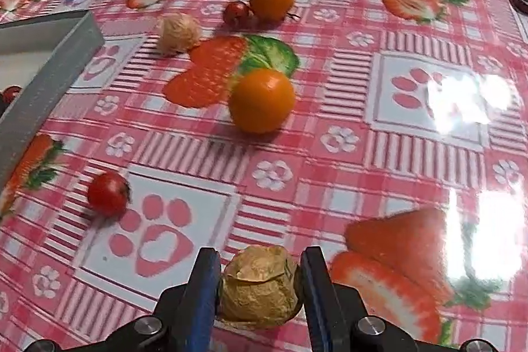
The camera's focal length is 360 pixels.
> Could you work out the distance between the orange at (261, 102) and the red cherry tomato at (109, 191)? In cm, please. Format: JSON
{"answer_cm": 8.8}
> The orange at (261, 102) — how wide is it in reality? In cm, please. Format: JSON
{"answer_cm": 3.1}
